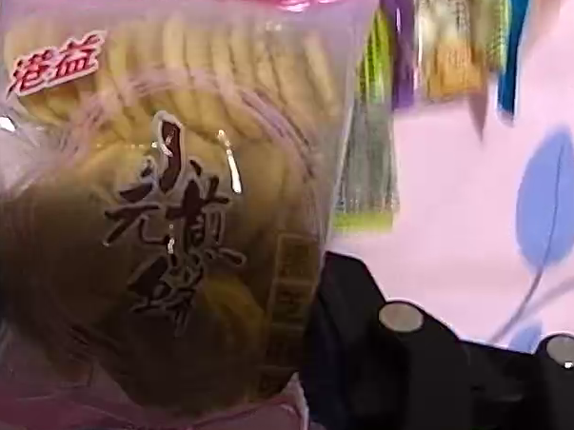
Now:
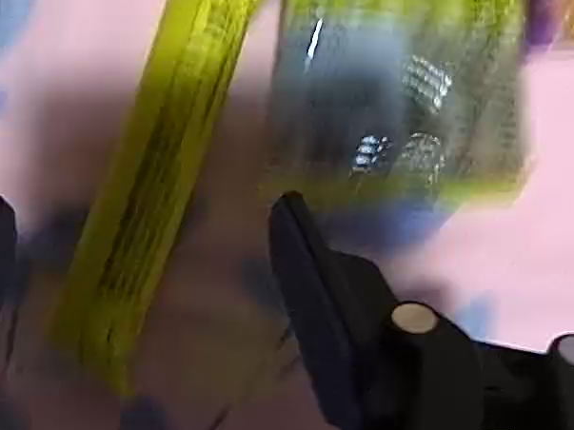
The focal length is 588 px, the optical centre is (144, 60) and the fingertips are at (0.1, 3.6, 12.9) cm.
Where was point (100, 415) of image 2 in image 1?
[41, 411]
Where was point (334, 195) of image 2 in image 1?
[238, 227]
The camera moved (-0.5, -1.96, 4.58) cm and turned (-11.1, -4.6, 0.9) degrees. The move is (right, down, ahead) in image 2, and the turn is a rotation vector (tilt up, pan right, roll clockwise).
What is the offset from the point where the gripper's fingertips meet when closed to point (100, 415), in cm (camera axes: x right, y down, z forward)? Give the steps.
In image 1: (41, 411)
Lens distortion: significant, but it mostly cancels in the depth
With the camera's turn undone = (41, 411) rotated by (11.1, 4.6, -0.9) degrees = (100, 269)
Shift in y = 269 − 415 = -146 px
Pixels from centre = 269 − 60 = 209 px
Depth = (focal length × move down − pixels from centre × move ahead) ÷ shift = (588 × (-1.96) − 209 × 4.58) ÷ (-146) = (-1152.48 − 957.22) ÷ (-146) = -2109.7 ÷ (-146) = 14.4 cm
Right of the camera ≈ -1.2 cm
Down from the camera ≈ 10.0 cm
Offset = (right, down, depth) − fingertips = (-1.2, 10.0, 14.4) − (0.1, 3.6, 12.9) = (-1.3, 6.4, 1.5) cm
Would closing now pinch that exact spot? no
